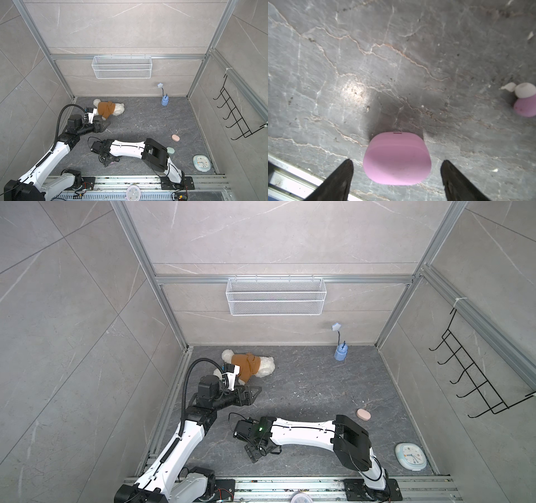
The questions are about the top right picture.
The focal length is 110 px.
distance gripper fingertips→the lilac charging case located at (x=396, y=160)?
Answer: That's about 0.009 metres.
